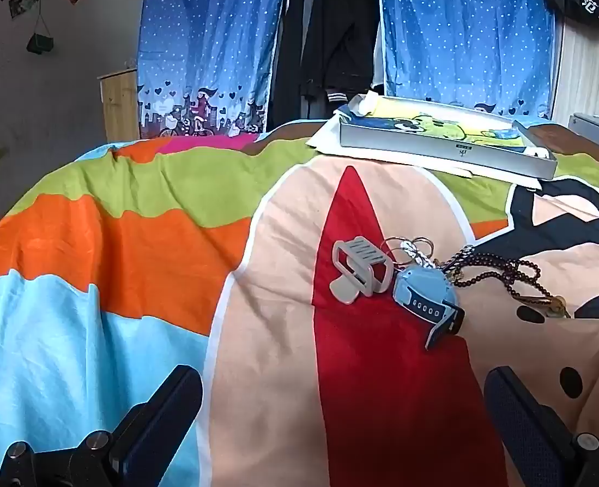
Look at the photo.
The point at (507, 202) is it farther from camera than the cartoon bedspread @ (66, 286)? (yes/no) Yes
am i right that the blue curtains @ (212, 14) is further from camera than the point at (460, 219)
(yes/no) Yes
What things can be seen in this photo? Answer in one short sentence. There is a colorful bedspread, a bunch of keyring items with a beaded chain, a shallow grey box, blue curtains and dark hanging clothes.
farther from camera: the point at (105, 384) than the point at (223, 97)? (yes/no) No
camera-to-point at (167, 58) minus camera-to-point at (184, 223) (cm)? Round it. Tell me briefly. Close to 76 cm.
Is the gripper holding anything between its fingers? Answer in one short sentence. No, the gripper's fingers are open and empty.
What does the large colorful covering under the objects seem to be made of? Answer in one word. Fabric
